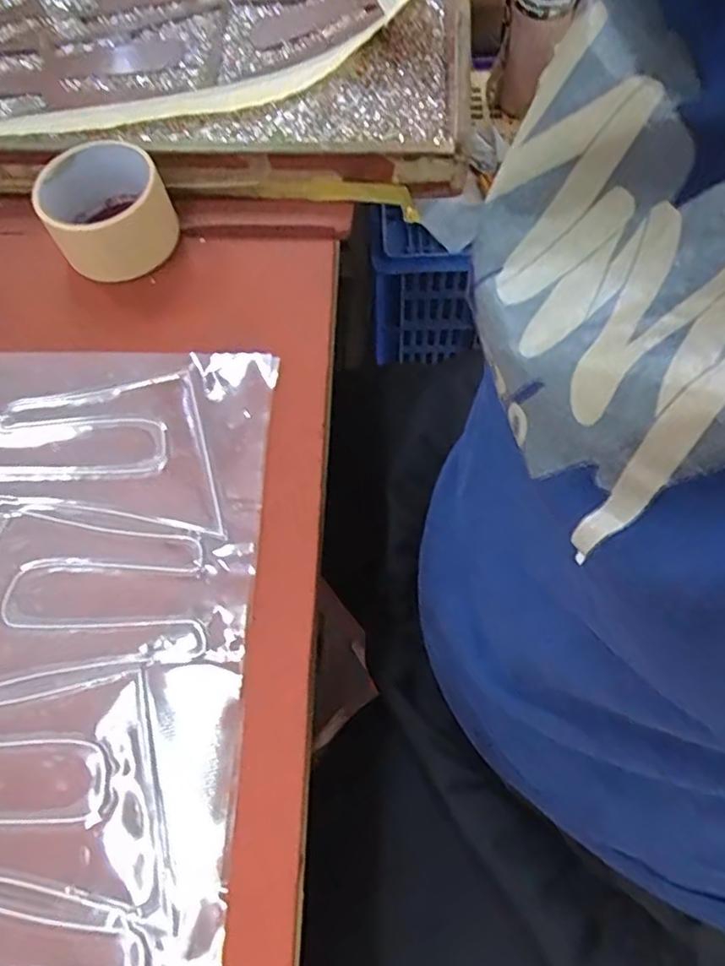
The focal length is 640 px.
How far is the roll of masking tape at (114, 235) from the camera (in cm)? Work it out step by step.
Edge pixels: (73, 147), (139, 278)
Actual span ≈ 10.6 cm
Apparent span = √((139 - 73)² + (278 - 147)²) = 147 px
Depth = focal length × actual span / apparent span = 640 × 10.6 / 147 = 46.1 cm
